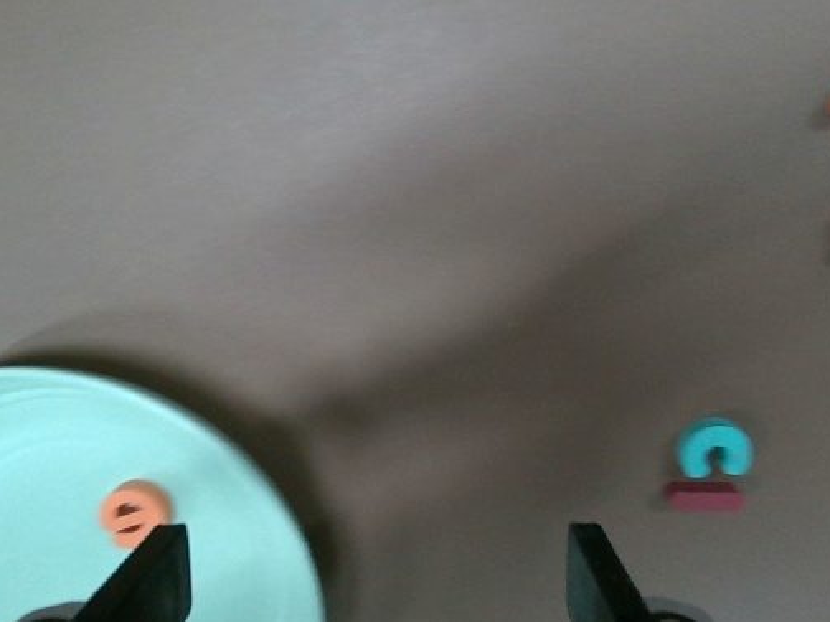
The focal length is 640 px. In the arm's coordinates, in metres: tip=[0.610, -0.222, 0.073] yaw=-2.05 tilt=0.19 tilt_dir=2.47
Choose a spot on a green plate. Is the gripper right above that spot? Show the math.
Green plate: pixel (7, 457)
Spot straight below the gripper: (401, 402)
Offset right in the picture ≈ -0.153 m
Offset up in the picture ≈ -0.021 m
Picture right, in the arm's axes = (cos(yaw), sin(yaw)) = (cos(-2.05), sin(-2.05)) = (-0.461, -0.887)
Picture up, in the arm's axes = (-sin(yaw), cos(yaw)) = (0.887, -0.461)
Move = offset right * picture right + offset up * picture up = -0.153 * (-0.461, -0.887) + (-0.021) * (0.887, -0.461) = (0.052, 0.145) m
Goal = tip + move = (0.610, -0.222) + (0.052, 0.145) = (0.662, -0.077) m
Distance to move = sqrt(0.052^2 + 0.145^2) = 0.154 m
Lined up (within 0.02 m)? 0.154 >= 0.02, so no
